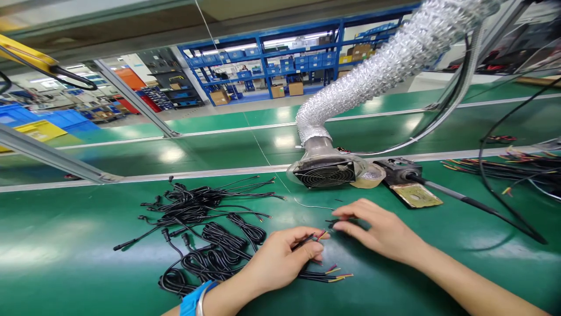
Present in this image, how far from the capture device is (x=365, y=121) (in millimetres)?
1087

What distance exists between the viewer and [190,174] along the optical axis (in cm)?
46.7

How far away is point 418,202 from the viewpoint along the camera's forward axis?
0.301 m

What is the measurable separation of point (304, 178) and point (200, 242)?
12.15 inches

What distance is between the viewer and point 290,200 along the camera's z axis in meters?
0.358

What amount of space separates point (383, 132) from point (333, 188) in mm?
1091

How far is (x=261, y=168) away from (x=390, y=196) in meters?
0.369

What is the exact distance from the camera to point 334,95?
0.283 m

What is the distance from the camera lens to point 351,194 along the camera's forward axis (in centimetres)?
35.9

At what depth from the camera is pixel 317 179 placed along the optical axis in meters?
0.319

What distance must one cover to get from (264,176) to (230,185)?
0.110 m

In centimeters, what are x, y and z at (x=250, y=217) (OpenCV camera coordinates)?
(-7.9, 18.1, 33.4)

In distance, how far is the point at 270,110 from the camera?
14.616 ft

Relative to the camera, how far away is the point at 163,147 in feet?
2.724

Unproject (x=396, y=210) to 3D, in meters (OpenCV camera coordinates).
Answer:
(0.247, 0.143, 0.300)

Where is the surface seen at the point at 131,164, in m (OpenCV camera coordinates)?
(-0.783, 0.023, 0.709)
